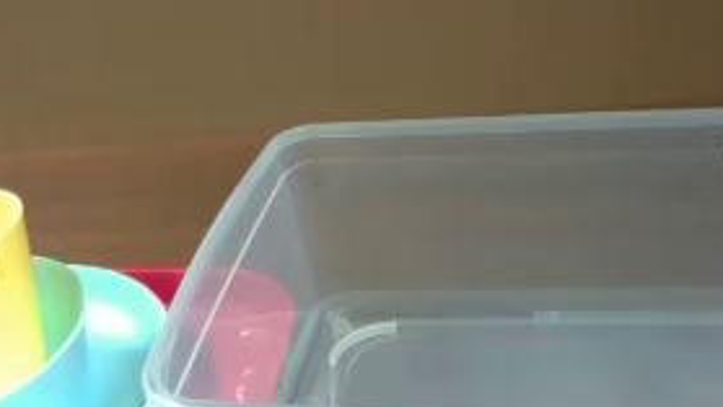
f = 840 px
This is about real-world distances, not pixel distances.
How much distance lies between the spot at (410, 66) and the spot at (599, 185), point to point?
About 26.3 cm
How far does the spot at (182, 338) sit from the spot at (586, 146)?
About 18.9 cm
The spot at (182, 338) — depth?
About 26.4 cm
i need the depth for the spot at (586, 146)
About 35.7 cm
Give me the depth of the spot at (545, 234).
About 38.3 cm
